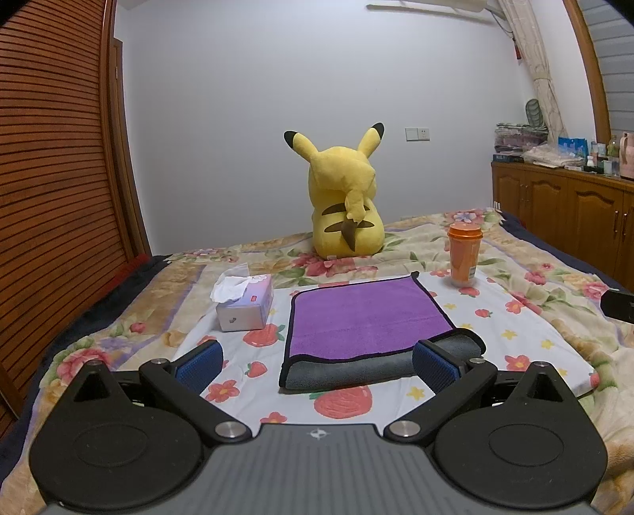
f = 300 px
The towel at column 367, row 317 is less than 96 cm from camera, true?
Yes.
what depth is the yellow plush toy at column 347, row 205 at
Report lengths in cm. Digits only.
86.2
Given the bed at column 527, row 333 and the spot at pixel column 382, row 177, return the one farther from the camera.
spot at pixel column 382, row 177
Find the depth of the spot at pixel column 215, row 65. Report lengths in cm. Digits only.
149.8
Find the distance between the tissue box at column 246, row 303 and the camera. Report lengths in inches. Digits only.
21.6
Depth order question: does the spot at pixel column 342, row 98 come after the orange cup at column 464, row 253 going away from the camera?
Yes.
